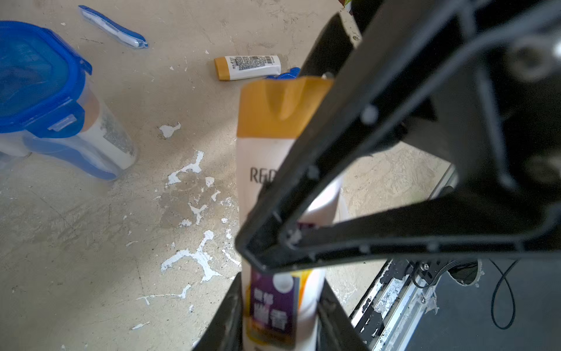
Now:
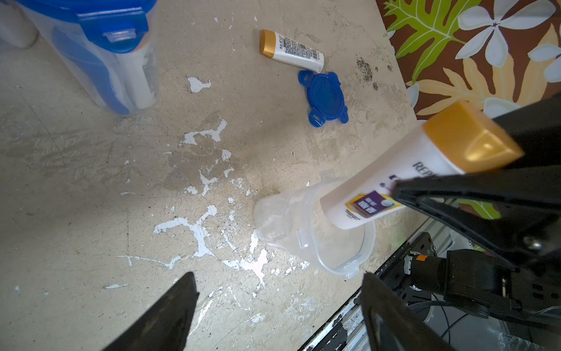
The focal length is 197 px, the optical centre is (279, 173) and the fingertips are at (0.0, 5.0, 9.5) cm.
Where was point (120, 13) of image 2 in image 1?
[53, 108]
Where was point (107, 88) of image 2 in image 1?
[86, 164]
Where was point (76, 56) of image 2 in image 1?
[48, 150]
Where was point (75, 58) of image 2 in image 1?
[49, 152]
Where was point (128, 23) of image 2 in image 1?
[65, 112]
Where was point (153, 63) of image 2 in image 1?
[114, 129]
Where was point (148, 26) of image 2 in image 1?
[84, 107]
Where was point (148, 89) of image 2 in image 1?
[121, 151]
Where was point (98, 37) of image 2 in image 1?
[47, 132]
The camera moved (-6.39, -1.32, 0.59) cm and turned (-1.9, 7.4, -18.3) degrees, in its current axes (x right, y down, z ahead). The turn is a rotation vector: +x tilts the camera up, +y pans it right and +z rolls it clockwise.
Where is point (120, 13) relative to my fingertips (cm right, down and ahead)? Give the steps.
In image 1: (53, 108)
Lens distortion: small
With the camera's turn undone = (53, 108) rotated by (1.9, -7.4, 18.3) degrees = (20, 3)
Parallax in x = 20 - 120 = -100 px
Pixels from centre = 20 - 279 = -259 px
Depth = (focal length × move right - pixels from centre × move ahead) / parallax = (197 × (-6.39) - (-259) × 0.59) / (-100) = (-1258.83 - (-152.81)) / (-100) = -1106.02 / (-100) = 11.1 cm
Right of the camera ≈ -8.9 cm
Down from the camera ≈ -8.5 cm
From the fingertips = (right, down, depth) - fingertips = (-8.9, -8.5, 11.1) - (0.0, 5.0, 9.5) = (-8.9, -13.5, 1.6) cm
Between the fingers? no
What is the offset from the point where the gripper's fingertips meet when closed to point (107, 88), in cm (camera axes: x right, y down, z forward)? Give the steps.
In image 1: (86, 164)
Lens distortion: small
With the camera's turn undone = (86, 164) rotated by (1.9, -7.4, 18.3) degrees = (44, 81)
Parallax in x = 44 - 107 = -63 px
Pixels from centre = 44 - 279 = -235 px
Depth = (focal length × move right - pixels from centre × move ahead) / parallax = (197 × (-6.39) - (-235) × 0.59) / (-63) = (-1258.83 - (-138.65)) / (-63) = -1120.18 / (-63) = 17.8 cm
Right of the camera ≈ -15.6 cm
Down from the camera ≈ -7.2 cm
From the fingertips = (right, down, depth) - fingertips = (-15.6, -7.2, 17.8) - (0.0, 5.0, 9.5) = (-15.6, -12.2, 8.3) cm
Between the fingers? no
